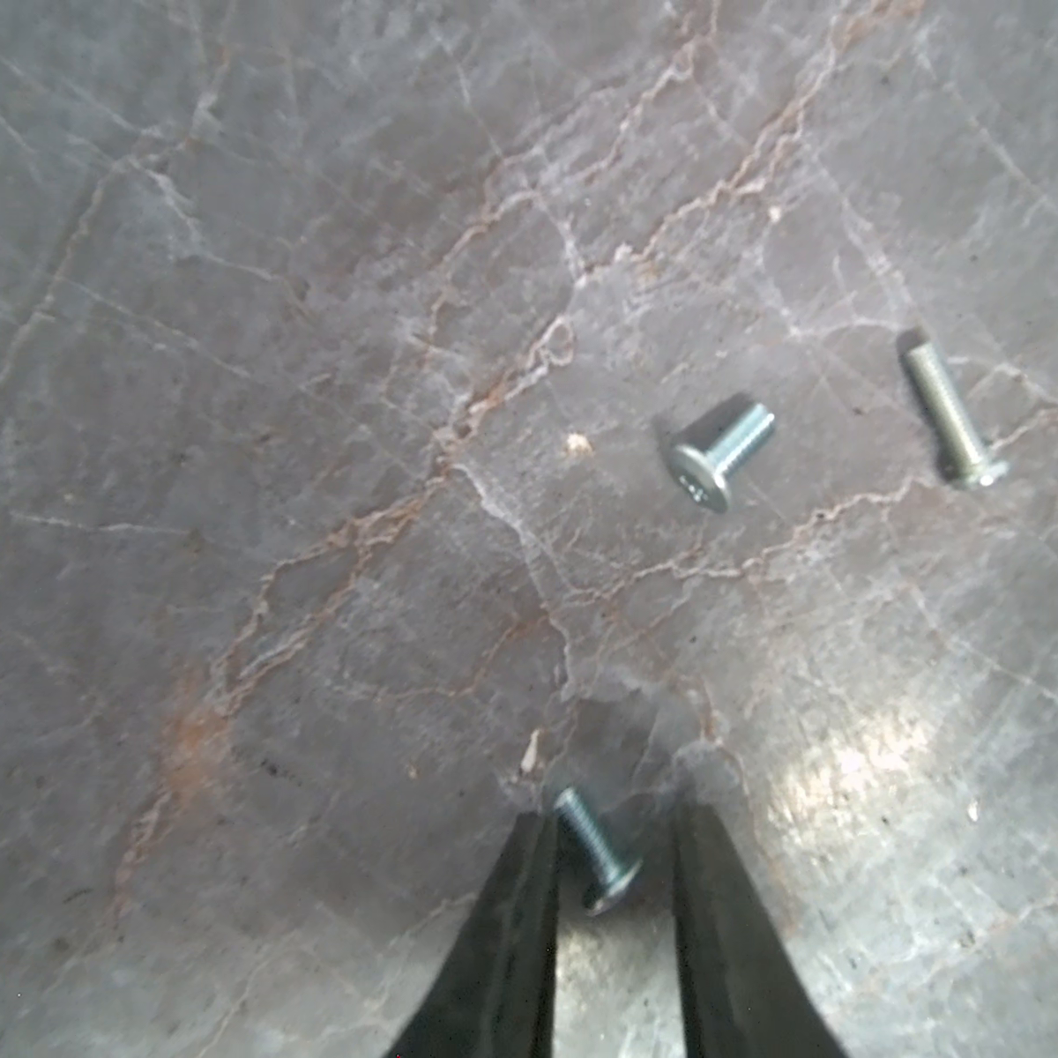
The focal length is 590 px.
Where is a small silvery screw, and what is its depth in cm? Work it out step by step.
Pixel: (977, 472)
Edges: (905, 353), (987, 485)
Apparent size = √((987 - 905)² + (485 - 353)²) = 155 px
Real size ≈ 2.2 cm
Distance from the camera = focal length · real size / apparent size = 590 · 2.2 / 155 = 8.4 cm
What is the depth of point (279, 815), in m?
0.096
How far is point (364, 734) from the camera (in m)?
0.096
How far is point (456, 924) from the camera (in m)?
0.097
